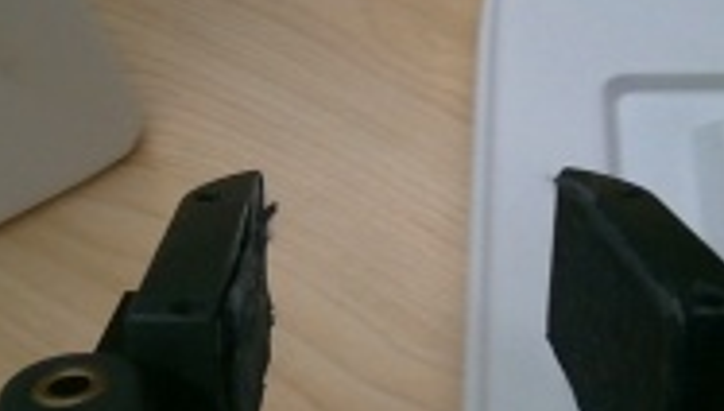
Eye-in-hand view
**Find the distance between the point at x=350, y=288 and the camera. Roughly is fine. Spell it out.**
Twenty-five centimetres.

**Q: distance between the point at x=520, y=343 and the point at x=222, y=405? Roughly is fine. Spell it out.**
Sixteen centimetres.

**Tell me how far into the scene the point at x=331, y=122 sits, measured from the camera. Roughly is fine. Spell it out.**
Twenty-nine centimetres.

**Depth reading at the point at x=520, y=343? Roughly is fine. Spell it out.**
Twenty-two centimetres.

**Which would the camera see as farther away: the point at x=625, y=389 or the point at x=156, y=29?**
The point at x=156, y=29.

